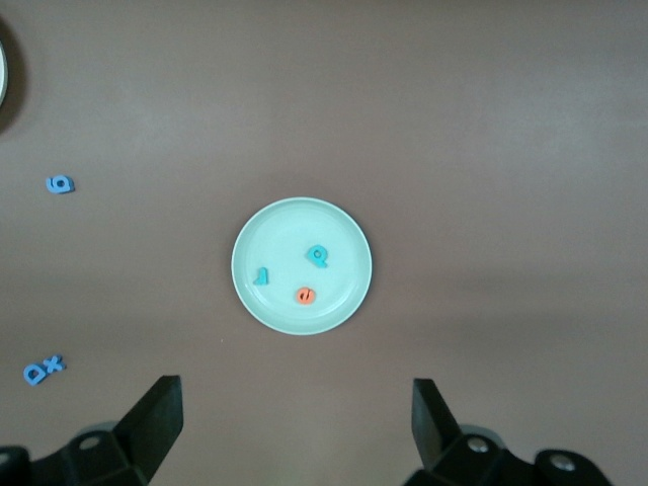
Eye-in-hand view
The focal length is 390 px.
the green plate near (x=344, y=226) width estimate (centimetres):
19.9
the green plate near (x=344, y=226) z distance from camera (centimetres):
55.7
